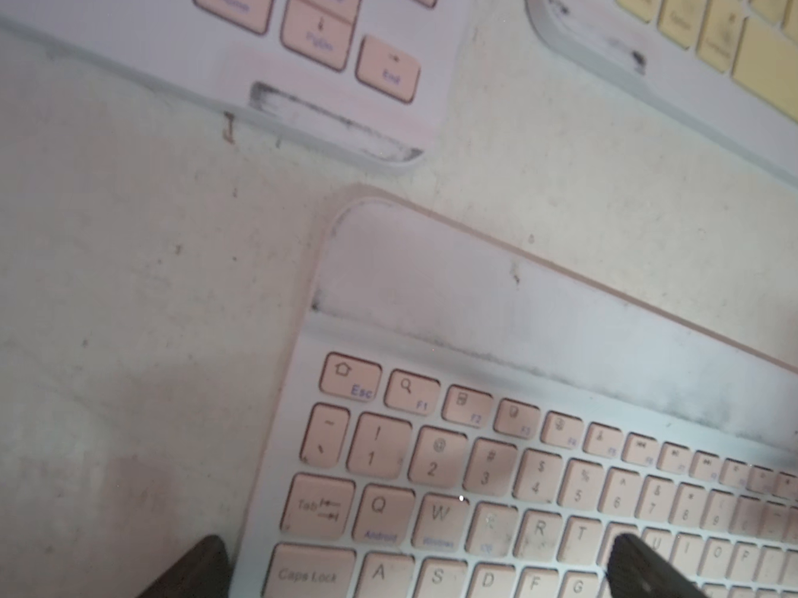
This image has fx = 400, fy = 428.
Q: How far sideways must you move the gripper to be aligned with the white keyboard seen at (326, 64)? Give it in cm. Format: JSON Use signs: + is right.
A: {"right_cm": -2.0}
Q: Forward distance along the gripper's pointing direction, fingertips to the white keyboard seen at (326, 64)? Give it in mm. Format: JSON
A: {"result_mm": 40}
